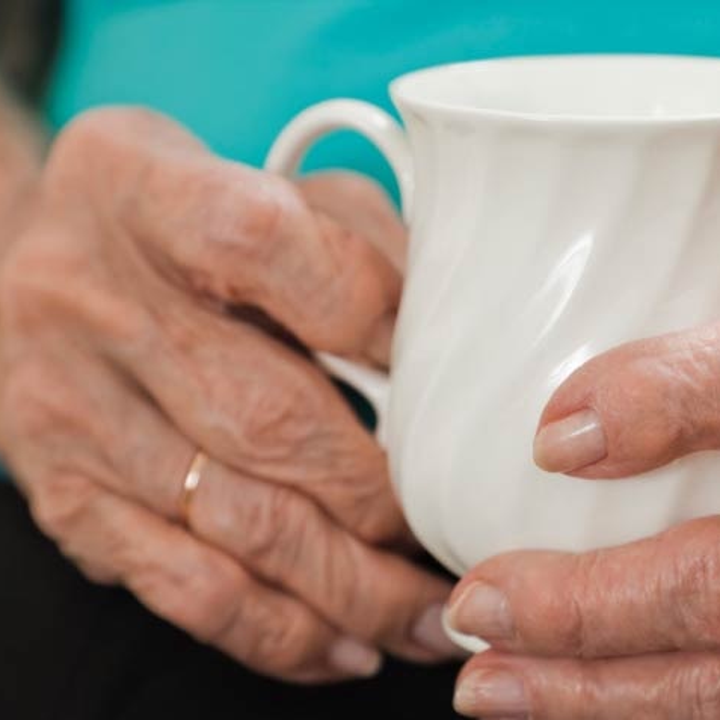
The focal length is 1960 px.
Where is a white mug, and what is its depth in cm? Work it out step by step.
Position in the image: (574, 273)
Edges: (447, 563), (669, 56)
Size in the image = √((669 − 447)² + (563 − 56)²) = 553 px
Real size ≈ 9.6 cm
Distance = focal length × real size / size in the image = 1960 × 9.6 / 553 = 34.0 cm
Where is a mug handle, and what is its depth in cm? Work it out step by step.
Position in the image: (399, 163)
Edges: (338, 100), (381, 438)
Size in the image = √((381 − 338)² + (438 − 100)²) = 341 px
Real size ≈ 6.6 cm
Distance = focal length × real size / size in the image = 1960 × 6.6 / 341 = 37.9 cm
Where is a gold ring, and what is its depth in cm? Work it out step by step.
Position in the image: (192, 485)
Edges: (183, 524), (201, 450)
Size in the image = √((201 − 183)² + (524 − 450)²) = 76 px
Real size ≈ 1.6 cm
Distance = focal length × real size / size in the image = 1960 × 1.6 / 76 = 41.3 cm
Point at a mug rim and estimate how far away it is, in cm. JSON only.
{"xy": [609, 120], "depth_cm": 31.6}
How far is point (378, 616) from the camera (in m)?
0.40
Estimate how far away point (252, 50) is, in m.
0.47
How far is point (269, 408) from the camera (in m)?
0.39
